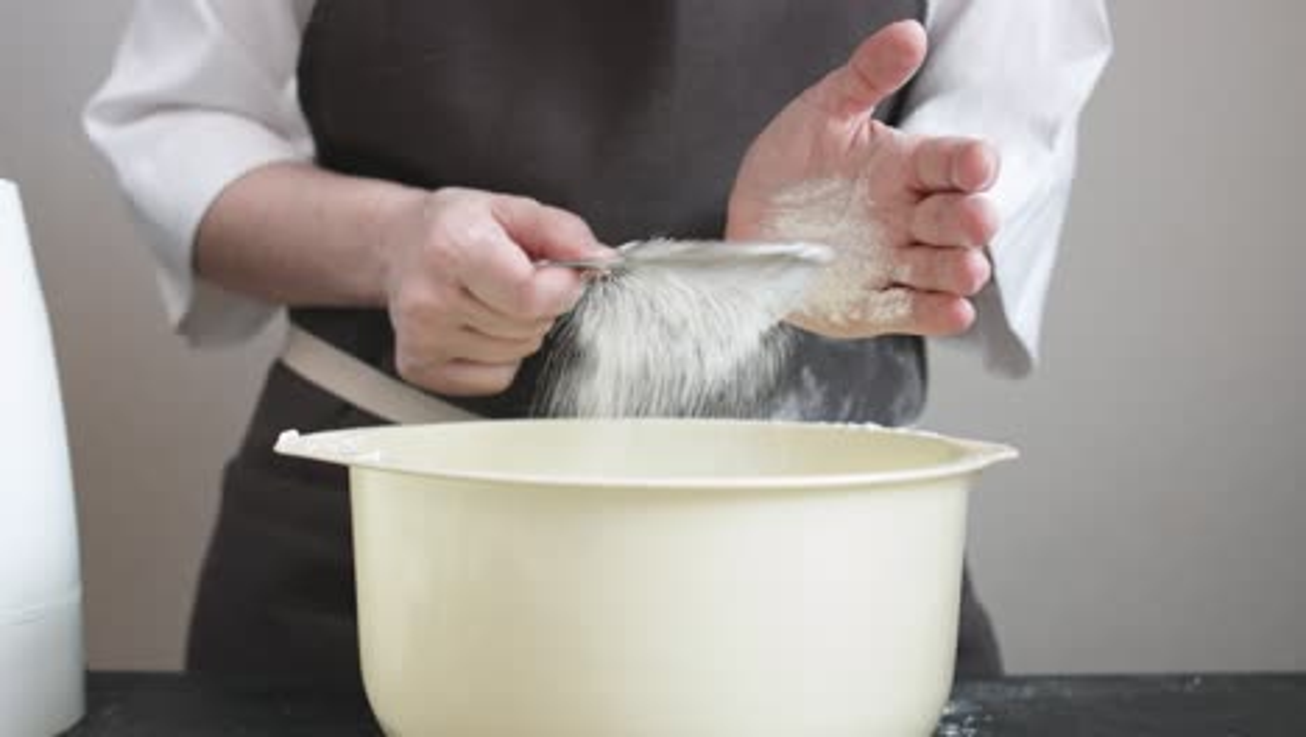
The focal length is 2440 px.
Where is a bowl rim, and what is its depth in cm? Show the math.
Location: (372, 459)
Edges: (277, 448), (1008, 459)
Size in the image = √((1008 − 277)² + (459 − 448)²) = 731 px
Physical size ≈ 31.0 cm
Depth = focal length × physical size / size in the image = 2440 × 31.0 / 731 = 103.5 cm
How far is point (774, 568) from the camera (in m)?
0.960
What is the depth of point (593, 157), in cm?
141.1
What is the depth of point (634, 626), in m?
0.960
